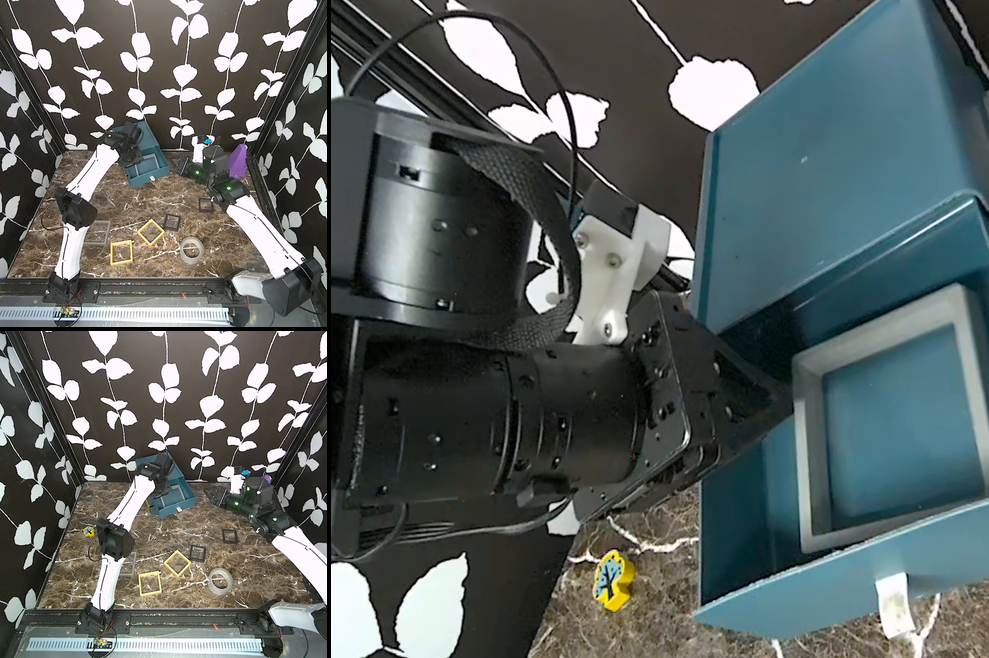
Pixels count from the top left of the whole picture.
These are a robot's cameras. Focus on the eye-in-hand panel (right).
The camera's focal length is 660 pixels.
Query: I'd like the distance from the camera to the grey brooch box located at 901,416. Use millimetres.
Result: Looks like 312 millimetres.
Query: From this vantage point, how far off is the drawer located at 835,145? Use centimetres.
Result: I'd say 37.9 centimetres.
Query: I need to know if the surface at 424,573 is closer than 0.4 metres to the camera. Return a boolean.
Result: false
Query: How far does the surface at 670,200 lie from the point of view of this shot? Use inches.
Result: About 30.6 inches.
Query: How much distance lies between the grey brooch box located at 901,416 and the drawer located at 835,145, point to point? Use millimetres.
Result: 157 millimetres
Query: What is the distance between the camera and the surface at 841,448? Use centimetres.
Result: That's 33.2 centimetres.
